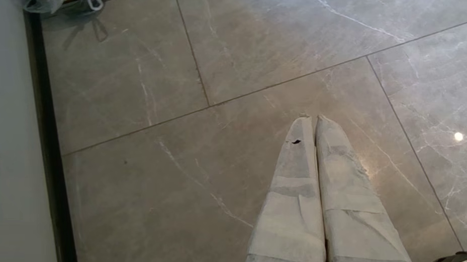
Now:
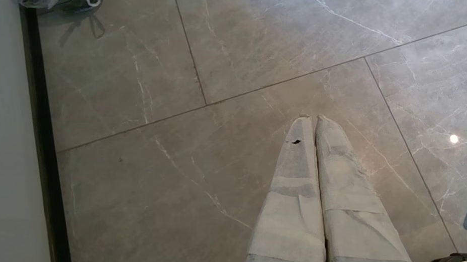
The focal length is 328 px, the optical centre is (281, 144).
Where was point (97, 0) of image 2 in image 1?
[99, 4]
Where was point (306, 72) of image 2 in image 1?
[309, 71]
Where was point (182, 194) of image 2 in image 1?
[187, 196]
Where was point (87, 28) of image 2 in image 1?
[90, 31]
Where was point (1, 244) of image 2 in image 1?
[9, 247]
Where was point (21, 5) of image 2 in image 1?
[25, 11]
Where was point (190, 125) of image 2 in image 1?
[194, 126]
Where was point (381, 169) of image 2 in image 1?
[385, 168]
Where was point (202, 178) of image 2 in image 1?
[206, 179]
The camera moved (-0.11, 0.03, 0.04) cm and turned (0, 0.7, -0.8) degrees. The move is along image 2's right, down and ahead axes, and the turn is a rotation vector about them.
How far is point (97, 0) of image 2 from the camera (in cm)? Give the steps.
In image 1: (99, 4)
Lens distortion: small
Corrected for the turn = (99, 4) rotated by (0, -0.7, 0.8) degrees = (96, 0)
Shift in x = 96 − 97 = -1 px, too small to triangulate
Depth ≈ 76.8 cm
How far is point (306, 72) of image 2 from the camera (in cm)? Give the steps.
In image 1: (309, 71)
Lens distortion: small
Corrected for the turn = (309, 71) rotated by (0, -0.7, 0.8) degrees = (306, 71)
Shift in y = 71 − 72 = -1 px, too small to triangulate
Depth ≈ 81.4 cm
